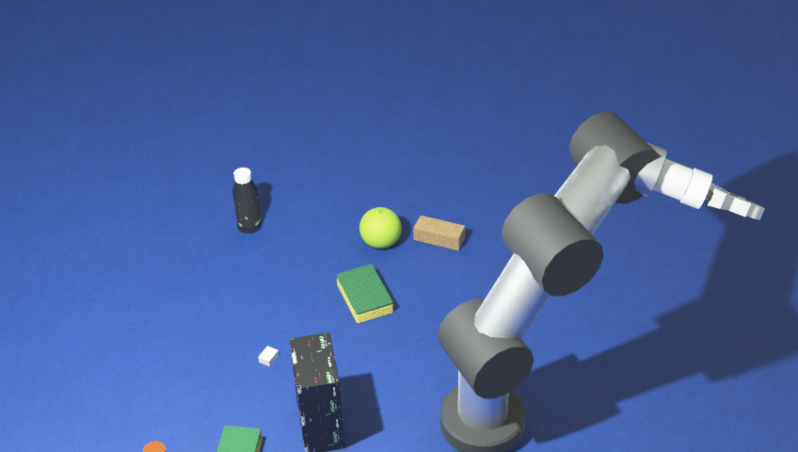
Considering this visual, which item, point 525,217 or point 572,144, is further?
point 572,144

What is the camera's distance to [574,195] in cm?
185.4

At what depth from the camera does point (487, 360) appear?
1.824 metres

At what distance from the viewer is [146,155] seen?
8.343ft

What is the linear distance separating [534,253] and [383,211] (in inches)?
22.43

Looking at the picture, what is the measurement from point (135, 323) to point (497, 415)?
0.669 meters

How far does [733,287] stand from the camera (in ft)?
7.321

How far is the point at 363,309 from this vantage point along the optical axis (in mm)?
2176

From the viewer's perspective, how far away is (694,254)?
7.531 ft

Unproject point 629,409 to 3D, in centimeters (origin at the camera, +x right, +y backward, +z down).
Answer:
(36.9, -203.6, 29.3)

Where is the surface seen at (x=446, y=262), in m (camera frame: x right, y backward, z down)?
(0.086, -2.296, 0.065)

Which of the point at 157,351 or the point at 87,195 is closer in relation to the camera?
the point at 157,351

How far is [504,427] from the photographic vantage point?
6.467 ft

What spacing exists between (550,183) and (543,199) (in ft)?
2.103

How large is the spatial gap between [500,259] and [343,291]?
29.5 centimetres

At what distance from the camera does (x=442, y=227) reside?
2.319 meters

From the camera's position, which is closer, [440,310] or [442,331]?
[442,331]
